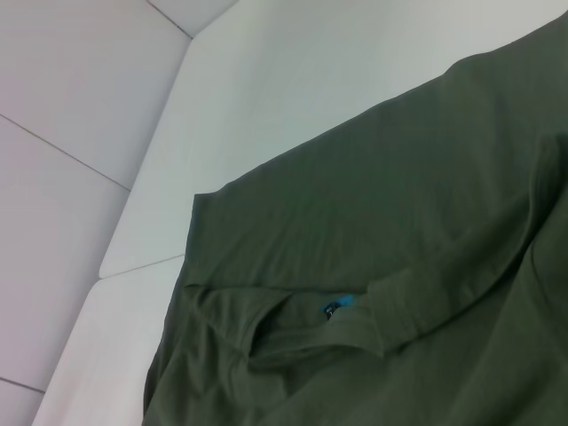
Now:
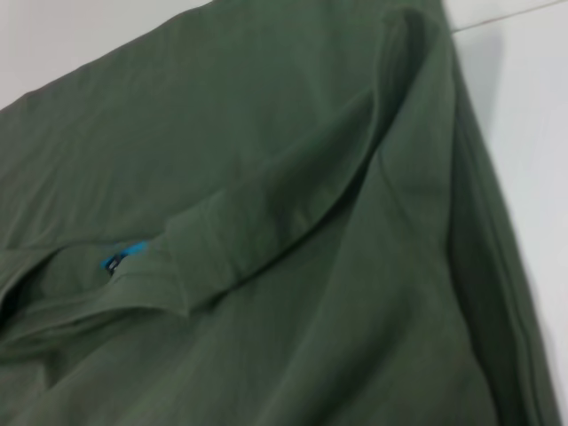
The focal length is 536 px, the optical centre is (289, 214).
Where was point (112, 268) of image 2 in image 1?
[328, 312]
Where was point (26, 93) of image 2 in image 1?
[260, 164]
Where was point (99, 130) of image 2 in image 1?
[316, 200]
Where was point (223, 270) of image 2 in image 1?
[409, 324]
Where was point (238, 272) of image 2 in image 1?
[419, 329]
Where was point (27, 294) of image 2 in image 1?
[269, 323]
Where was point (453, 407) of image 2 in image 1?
out of view
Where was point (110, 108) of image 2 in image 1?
[324, 182]
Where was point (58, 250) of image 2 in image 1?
[289, 293]
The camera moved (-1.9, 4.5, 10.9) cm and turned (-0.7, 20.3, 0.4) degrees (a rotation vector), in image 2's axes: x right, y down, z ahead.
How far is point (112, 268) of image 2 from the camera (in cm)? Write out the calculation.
In image 1: (328, 312)
Lens distortion: small
With the camera's turn undone = (328, 312) rotated by (0.7, -20.3, -0.4) degrees = (135, 309)
Parallax in y = 309 − 268 = 41 px
Pixels from centre = 309 − 214 = 95 px
Depth = (focal length × move down − pixels from centre × move ahead) / parallax = (536 × 4.5 − 95 × 10.9) / 41 = (2412 − 1035.5) / 41 = 1376.5 / 41 = 33.6 cm
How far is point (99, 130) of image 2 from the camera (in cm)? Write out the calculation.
In image 1: (316, 200)
Lens distortion: small
With the camera's turn undone = (316, 200) rotated by (0.7, -20.3, -0.4) degrees = (121, 193)
Parallax in y = 193 − 130 = 63 px
Pixels from centre = 193 − 214 = -21 px
Depth = (focal length × move down − pixels from centre × move ahead) / parallax = (536 × 4.5 − (-21) × 10.9) / 63 = (2412 − (-228.9)) / 63 = 2640.9 / 63 = 41.9 cm
